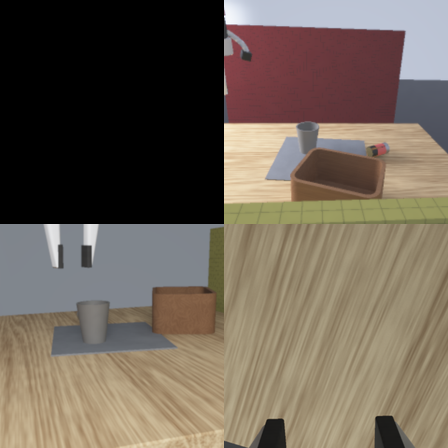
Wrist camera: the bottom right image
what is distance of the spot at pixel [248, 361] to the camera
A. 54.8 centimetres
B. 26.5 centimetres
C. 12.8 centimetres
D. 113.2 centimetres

B

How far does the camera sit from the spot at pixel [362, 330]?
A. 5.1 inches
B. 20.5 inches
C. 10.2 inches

C

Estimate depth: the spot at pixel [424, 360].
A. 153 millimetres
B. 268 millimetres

B

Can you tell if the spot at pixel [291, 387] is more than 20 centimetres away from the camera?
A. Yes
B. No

A

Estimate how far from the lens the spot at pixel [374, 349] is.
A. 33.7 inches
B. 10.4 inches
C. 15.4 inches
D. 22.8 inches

B

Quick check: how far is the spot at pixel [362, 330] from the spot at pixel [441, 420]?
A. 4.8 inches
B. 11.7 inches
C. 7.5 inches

A

